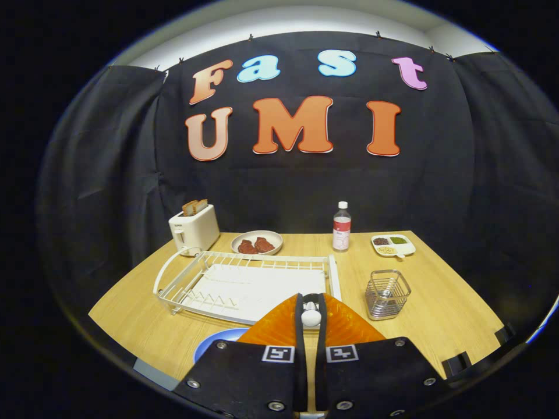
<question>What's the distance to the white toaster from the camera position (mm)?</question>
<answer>586 mm</answer>
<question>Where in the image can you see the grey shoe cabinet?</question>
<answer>not in frame</answer>
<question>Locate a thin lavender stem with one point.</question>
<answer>not in view</answer>
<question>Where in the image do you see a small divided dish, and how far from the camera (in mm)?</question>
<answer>[393, 245], 563 mm</answer>
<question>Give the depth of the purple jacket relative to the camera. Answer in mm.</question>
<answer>no purple jacket in this image</answer>
